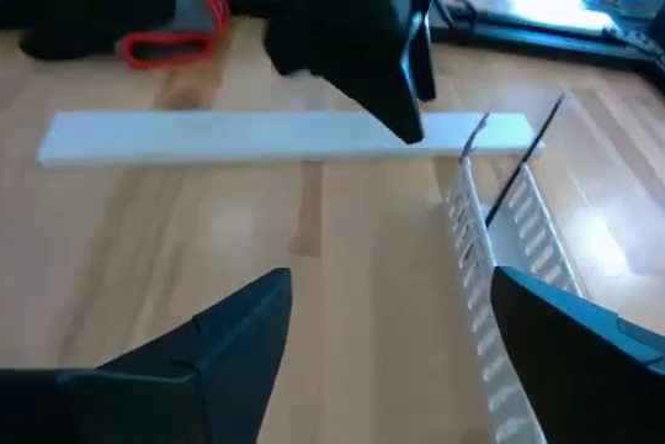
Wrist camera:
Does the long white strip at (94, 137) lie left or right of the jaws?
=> Left.
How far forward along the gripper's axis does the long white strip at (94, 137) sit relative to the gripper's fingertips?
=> 0.191 metres.
